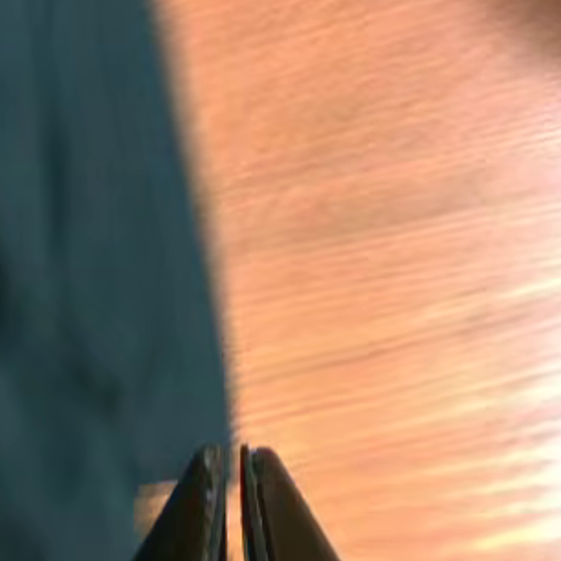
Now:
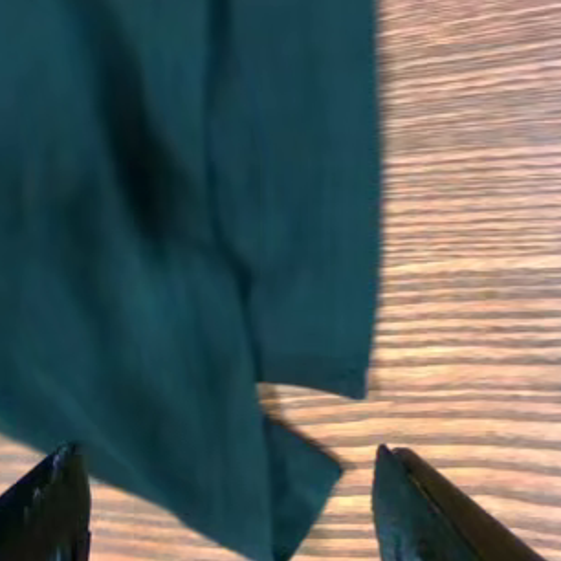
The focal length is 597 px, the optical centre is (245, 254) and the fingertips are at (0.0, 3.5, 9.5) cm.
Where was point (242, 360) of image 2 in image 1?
[114, 476]
